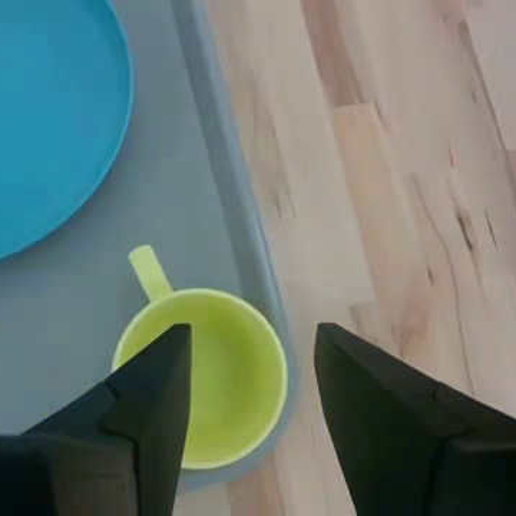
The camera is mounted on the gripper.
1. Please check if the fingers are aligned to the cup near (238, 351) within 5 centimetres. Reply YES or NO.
NO
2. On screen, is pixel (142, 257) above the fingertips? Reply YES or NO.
YES
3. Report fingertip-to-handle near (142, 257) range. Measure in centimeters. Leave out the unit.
14.8
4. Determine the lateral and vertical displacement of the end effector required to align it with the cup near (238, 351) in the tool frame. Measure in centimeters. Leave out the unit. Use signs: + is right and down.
[0.7, 9.9]
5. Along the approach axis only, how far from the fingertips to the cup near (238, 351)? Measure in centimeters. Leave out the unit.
15.6
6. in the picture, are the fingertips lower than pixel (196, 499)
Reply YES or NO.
NO
